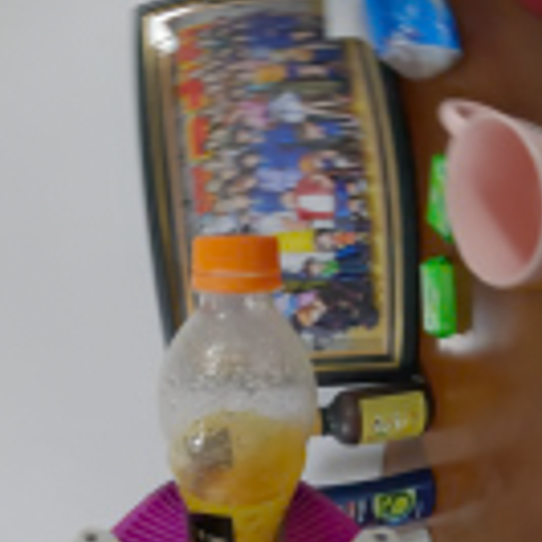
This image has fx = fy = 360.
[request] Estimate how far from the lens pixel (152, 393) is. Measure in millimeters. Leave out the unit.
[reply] 542
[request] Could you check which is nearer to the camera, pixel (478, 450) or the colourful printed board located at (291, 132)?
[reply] pixel (478, 450)
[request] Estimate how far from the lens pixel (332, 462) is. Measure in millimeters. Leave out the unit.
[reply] 574
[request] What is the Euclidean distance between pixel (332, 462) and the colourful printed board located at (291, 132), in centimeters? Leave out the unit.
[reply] 54.7
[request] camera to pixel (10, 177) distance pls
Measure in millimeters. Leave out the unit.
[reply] 490
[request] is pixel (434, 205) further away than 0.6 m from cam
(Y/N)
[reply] N
